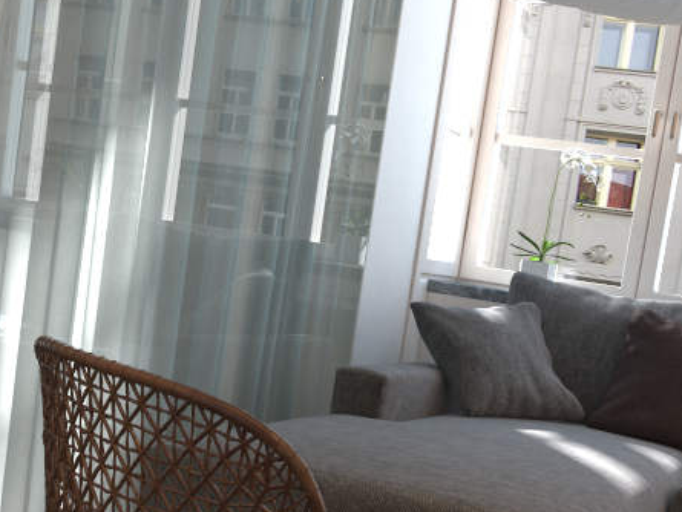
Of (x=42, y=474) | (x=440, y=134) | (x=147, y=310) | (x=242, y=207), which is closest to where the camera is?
(x=42, y=474)

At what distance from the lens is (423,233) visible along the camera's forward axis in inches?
189

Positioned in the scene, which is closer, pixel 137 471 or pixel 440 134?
pixel 137 471

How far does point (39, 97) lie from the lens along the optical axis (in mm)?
2728

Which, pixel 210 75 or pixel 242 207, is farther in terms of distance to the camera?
pixel 242 207

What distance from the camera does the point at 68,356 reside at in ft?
5.05

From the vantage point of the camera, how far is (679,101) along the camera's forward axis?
16.3 feet

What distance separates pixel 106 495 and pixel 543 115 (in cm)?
6232

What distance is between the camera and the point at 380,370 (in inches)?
148

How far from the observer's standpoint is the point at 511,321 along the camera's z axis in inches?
168

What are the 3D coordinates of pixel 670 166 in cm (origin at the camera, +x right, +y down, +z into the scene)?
(119, -32, 495)

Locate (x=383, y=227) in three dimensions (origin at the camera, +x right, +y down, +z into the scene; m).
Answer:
(0.14, -0.09, 4.48)

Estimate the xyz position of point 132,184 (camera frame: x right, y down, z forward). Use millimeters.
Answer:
(-462, -154, 3071)

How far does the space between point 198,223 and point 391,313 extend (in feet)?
4.68

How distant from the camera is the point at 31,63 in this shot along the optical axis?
2694 mm

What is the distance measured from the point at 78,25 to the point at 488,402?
1768 millimetres

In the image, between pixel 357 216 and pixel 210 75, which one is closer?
pixel 210 75

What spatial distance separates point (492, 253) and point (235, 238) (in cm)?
6182

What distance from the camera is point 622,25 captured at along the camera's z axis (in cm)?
6259

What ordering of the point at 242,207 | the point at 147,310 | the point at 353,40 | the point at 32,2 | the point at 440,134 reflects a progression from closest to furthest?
1. the point at 32,2
2. the point at 147,310
3. the point at 242,207
4. the point at 353,40
5. the point at 440,134

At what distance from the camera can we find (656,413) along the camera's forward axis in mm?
4023

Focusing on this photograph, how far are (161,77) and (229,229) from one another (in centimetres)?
52

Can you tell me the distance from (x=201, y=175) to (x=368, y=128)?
3.36 ft
